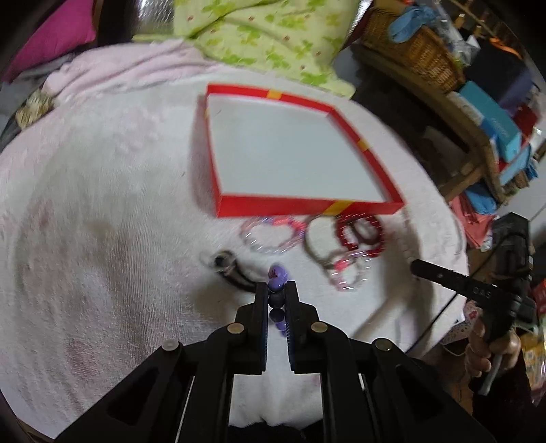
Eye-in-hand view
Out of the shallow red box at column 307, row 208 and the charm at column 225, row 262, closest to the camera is the charm.
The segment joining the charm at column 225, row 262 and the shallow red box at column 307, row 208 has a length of 3.8 in.
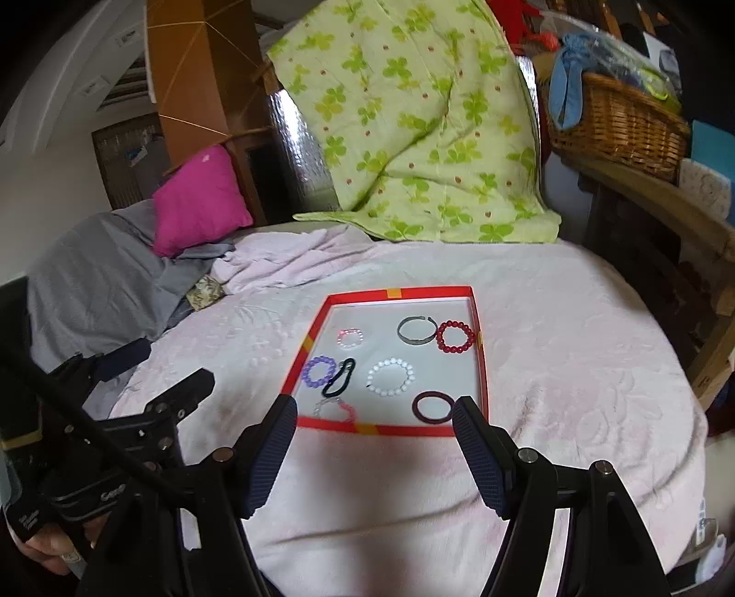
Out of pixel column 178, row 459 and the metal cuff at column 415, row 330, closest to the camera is pixel column 178, row 459.
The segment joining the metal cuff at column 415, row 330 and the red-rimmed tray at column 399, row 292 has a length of 3.5 in.
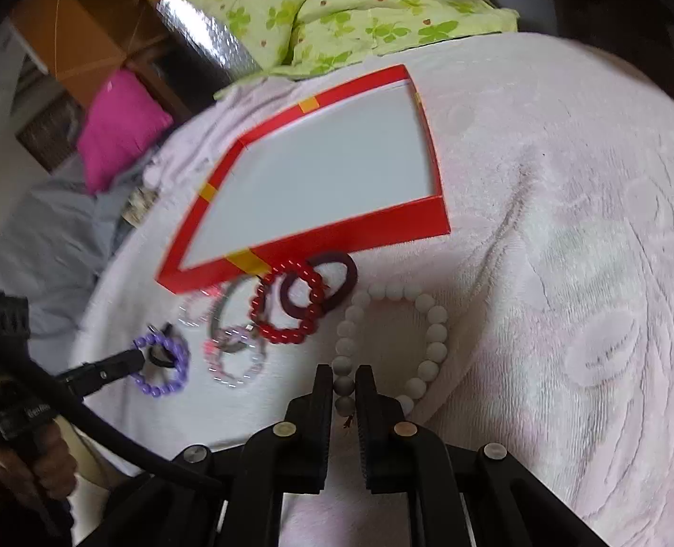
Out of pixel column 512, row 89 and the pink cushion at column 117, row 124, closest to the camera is pixel column 512, row 89.
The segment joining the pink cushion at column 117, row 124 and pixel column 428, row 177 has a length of 37.5 in.
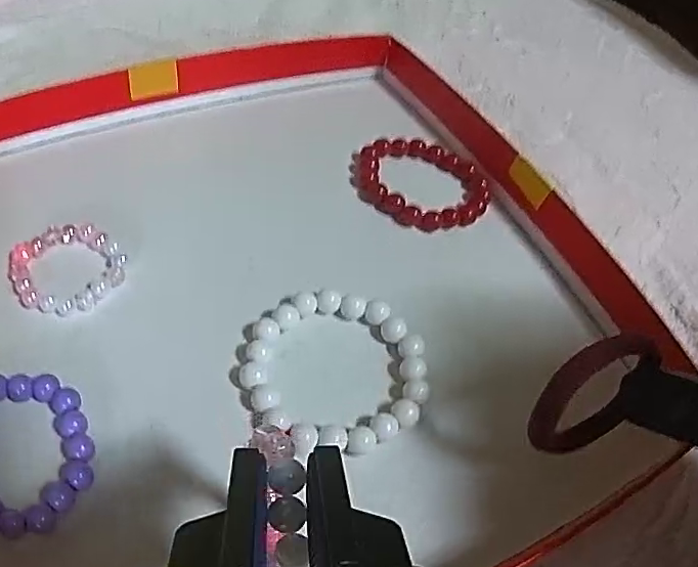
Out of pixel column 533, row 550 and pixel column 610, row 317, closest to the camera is pixel column 533, row 550.
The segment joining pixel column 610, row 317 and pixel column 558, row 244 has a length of 1.6 in.
